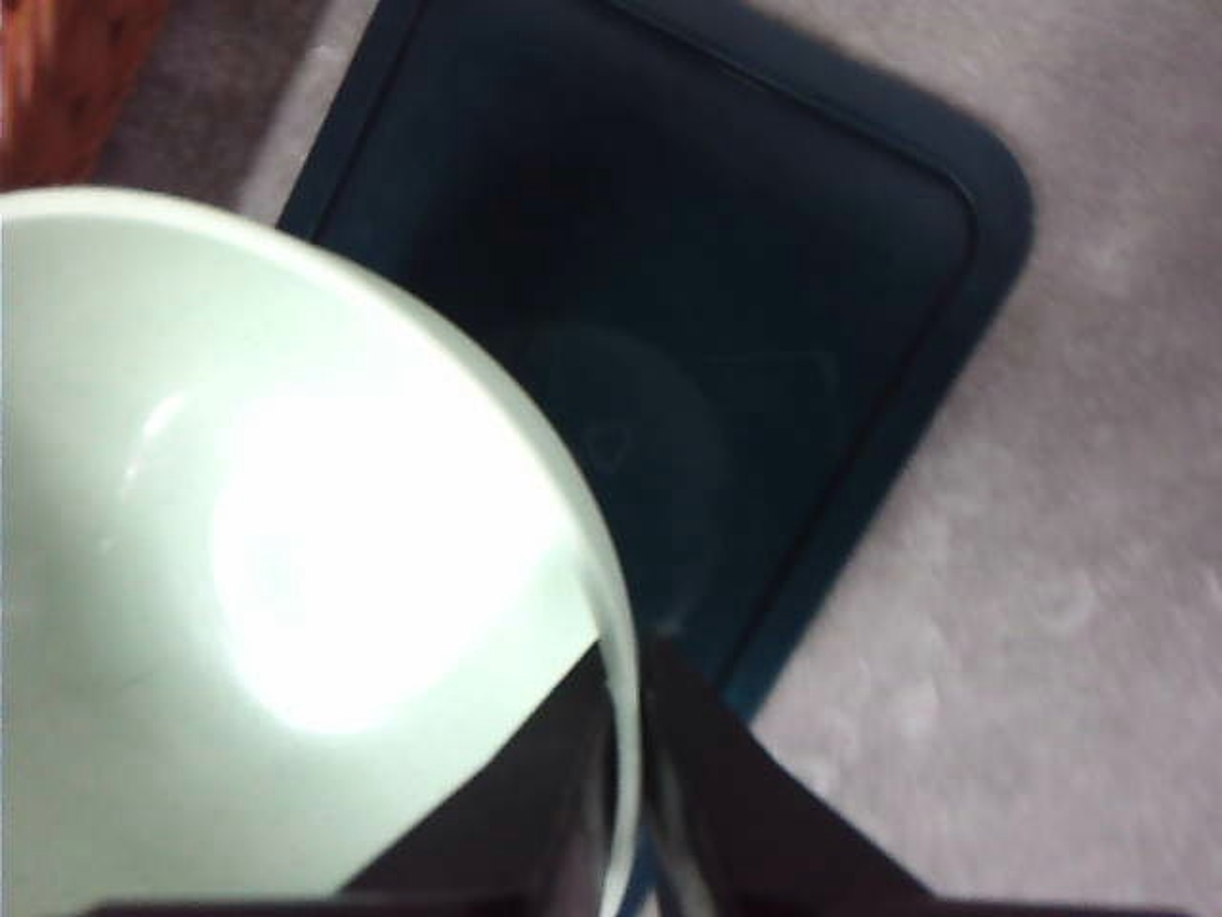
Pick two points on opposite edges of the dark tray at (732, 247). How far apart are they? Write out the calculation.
Physical size ≈ 15.6 cm
Edge pixels: (335, 104), (909, 448)
Apparent size = √((909 - 335)² + (448 - 104)²) = 669 px
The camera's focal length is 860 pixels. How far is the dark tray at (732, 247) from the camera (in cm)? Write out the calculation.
Distance from the camera = focal length × physical size / apparent size = 860 × 15.6 / 669 = 20.1 cm
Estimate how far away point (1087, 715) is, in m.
0.197
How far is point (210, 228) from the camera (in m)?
0.104
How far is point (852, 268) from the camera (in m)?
0.192
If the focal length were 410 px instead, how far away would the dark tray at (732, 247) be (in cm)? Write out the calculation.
Distance from the camera = focal length × physical size / apparent size = 410 × 15.6 / 669 = 9.6 cm
